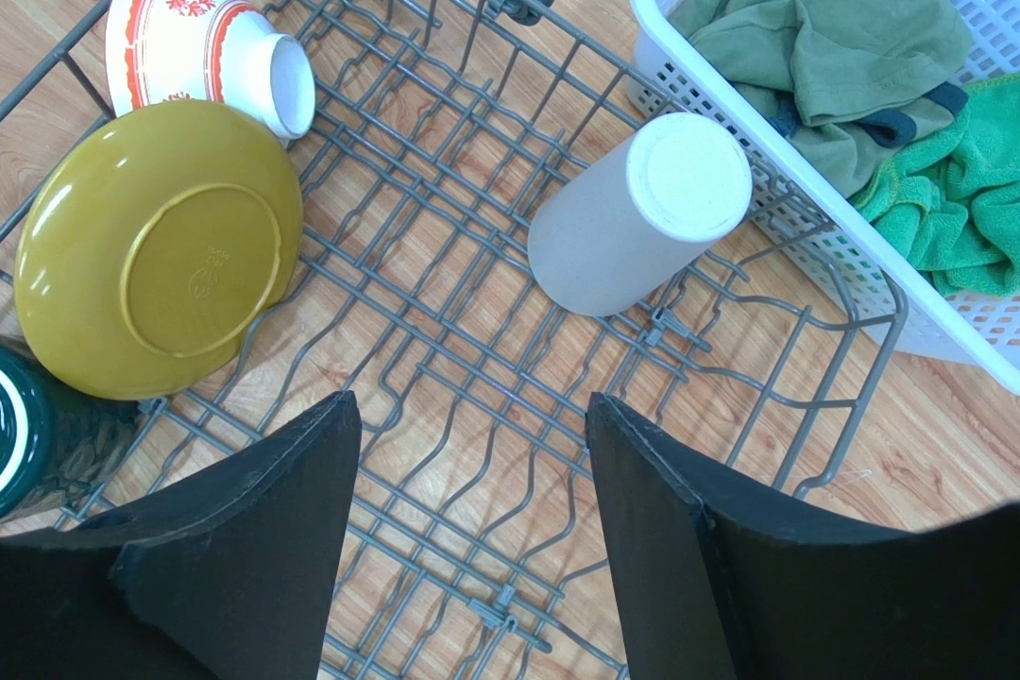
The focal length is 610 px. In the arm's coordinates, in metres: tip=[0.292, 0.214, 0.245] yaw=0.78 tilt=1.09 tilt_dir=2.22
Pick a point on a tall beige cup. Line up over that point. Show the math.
Tall beige cup: at (640, 213)
Going straight down, the gripper lands at: (394, 438)
Offset right in the picture ≈ 0.092 m
Offset up in the picture ≈ 0.092 m
Picture right, in the arm's axes = (cos(yaw), sin(yaw)) = (cos(0.78), sin(0.78)) = (0.711, 0.703)
Picture up, in the arm's axes = (-sin(yaw), cos(yaw)) = (-0.703, 0.711)
Move = offset right · picture right + offset up · picture up = 0.092 · (0.711, 0.703) + 0.092 · (-0.703, 0.711) = (0.001, 0.130) m
Goal = tip + move = (0.292, 0.214) + (0.001, 0.130) = (0.293, 0.344) m
Length of the move = √(0.001² + 0.130²) = 0.130 m
Already lined up (within 0.02 m)? 0.130 ≥ 0.02, so no
